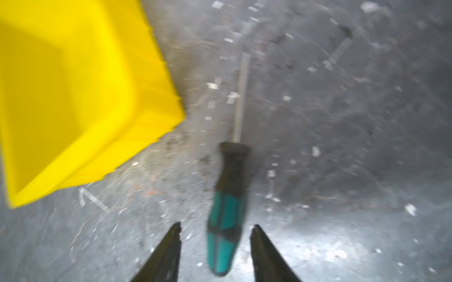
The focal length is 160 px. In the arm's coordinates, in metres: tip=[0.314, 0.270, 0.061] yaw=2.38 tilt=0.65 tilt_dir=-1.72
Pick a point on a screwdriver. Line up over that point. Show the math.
Screwdriver: pixel (225, 220)
Spot straight below the gripper: (229, 214)
Error right in the picture: about -0.003 m
Error up in the picture: about -0.004 m
Picture right, in the arm's axes = (cos(yaw), sin(yaw)) = (cos(2.38), sin(2.38)) = (-0.724, 0.690)
Picture up, in the arm's axes = (-sin(yaw), cos(yaw)) = (-0.690, -0.724)
Move = error right * picture right + error up * picture up = -0.003 * (-0.724, 0.690) + (-0.004) * (-0.690, -0.724) = (0.005, 0.001) m
New position = tip + move = (0.314, 0.270) + (0.005, 0.001) = (0.319, 0.271) m
Length of the move = sqrt(0.005^2 + 0.001^2) = 0.005 m
Lined up before moving (within 0.02 m)? 0.005 < 0.02, so yes
